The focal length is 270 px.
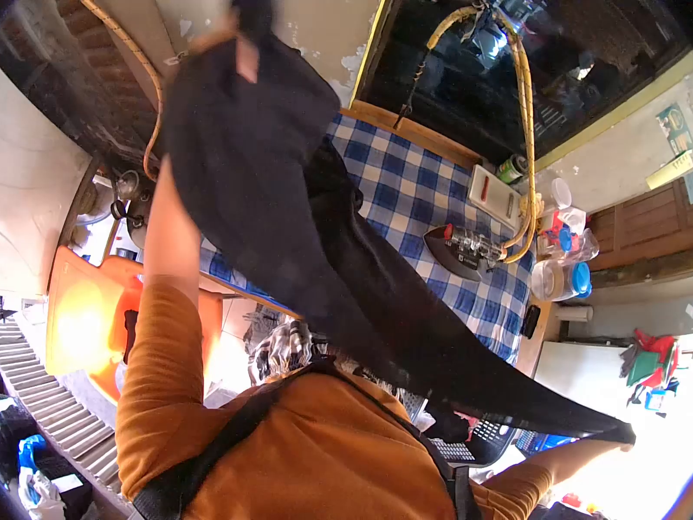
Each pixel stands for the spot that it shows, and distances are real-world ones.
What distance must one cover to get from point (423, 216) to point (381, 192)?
124 mm

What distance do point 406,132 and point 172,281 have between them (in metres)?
0.711

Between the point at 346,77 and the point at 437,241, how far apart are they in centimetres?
49.5

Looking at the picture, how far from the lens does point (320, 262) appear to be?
1.842ft

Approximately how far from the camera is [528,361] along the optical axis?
685 millimetres

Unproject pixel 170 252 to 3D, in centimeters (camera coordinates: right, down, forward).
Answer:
(-19.7, -0.7, 25.4)

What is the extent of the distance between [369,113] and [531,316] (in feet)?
2.706

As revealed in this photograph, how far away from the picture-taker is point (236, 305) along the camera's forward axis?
4.108ft

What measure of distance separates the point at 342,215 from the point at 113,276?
0.732 m

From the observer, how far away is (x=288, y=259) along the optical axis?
0.557 m

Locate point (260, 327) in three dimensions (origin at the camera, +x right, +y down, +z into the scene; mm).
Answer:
(-412, 329, 1212)

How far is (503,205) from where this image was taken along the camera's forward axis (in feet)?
2.320

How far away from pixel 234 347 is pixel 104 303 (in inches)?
24.73

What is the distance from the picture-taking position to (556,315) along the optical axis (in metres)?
1.580

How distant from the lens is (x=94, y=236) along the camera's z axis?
3.470 ft

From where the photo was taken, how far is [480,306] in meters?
0.666

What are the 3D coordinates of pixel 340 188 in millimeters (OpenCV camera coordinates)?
(-12, -163, 599)

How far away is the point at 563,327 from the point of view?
1.534 meters
